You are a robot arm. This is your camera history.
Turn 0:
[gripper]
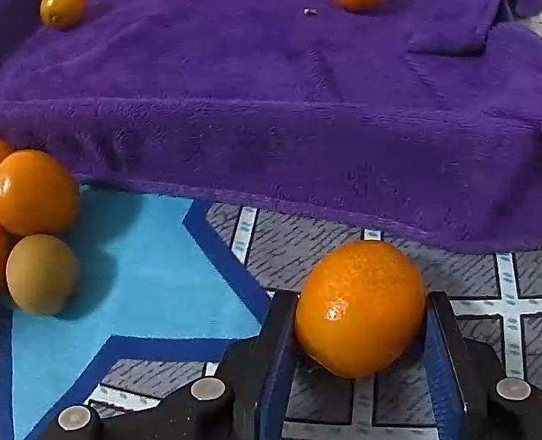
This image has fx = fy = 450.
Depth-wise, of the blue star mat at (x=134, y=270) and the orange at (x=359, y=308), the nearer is the orange.
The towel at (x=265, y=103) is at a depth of 13.0 cm.
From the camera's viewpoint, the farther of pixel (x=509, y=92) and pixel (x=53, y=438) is pixel (x=509, y=92).
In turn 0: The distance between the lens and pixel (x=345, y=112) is 12.3 cm.
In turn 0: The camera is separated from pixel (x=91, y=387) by 12.6 cm.
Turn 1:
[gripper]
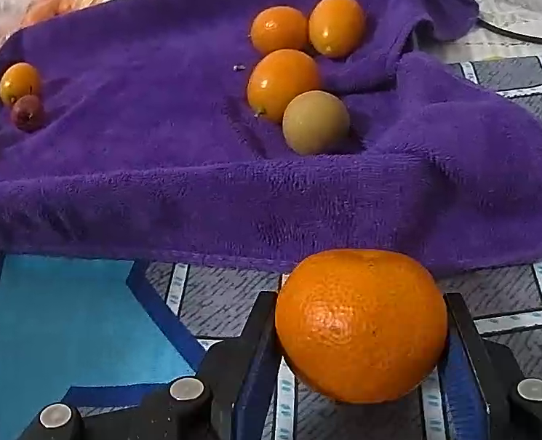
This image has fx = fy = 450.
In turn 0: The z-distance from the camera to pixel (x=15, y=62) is 25.2 cm.
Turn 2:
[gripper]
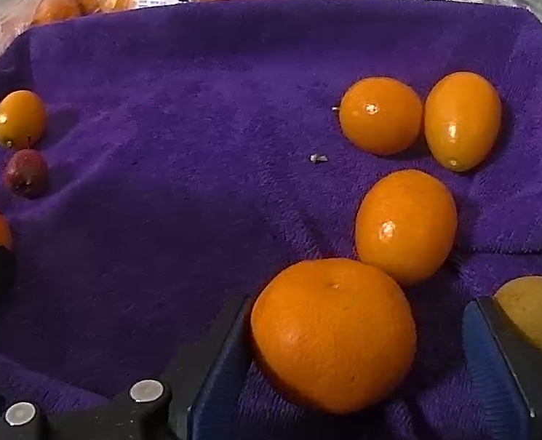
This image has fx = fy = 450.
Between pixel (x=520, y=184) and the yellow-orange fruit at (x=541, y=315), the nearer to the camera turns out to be the yellow-orange fruit at (x=541, y=315).
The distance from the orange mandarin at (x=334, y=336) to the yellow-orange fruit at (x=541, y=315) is 4.9 cm.
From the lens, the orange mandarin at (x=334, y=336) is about 9.7 cm away.
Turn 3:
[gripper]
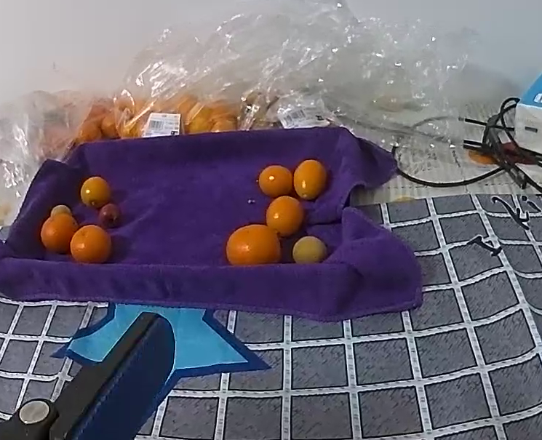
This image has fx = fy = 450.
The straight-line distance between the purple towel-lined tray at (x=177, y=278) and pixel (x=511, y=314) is 24.2 cm.
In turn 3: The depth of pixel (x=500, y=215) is 36.4 cm.
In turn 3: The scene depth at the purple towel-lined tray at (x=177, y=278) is 33.1 cm.
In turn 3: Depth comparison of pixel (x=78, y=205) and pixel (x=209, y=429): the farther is pixel (x=78, y=205).
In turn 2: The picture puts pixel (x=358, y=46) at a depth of 20.5 cm.
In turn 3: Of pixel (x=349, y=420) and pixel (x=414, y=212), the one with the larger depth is pixel (x=414, y=212).
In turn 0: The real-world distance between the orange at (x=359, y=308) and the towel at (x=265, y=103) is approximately 6.7 cm.
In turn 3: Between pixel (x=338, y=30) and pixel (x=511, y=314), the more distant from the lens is pixel (x=338, y=30).
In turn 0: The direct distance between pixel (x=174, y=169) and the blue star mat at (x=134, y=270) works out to 3.7 cm.
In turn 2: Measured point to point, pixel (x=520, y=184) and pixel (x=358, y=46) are 11.1 cm apart.
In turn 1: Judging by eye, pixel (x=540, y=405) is 6.4 cm from the camera.
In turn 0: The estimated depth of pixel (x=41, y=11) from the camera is 25.1 cm.
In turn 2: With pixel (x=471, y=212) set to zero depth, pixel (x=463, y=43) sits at 4.1 cm.
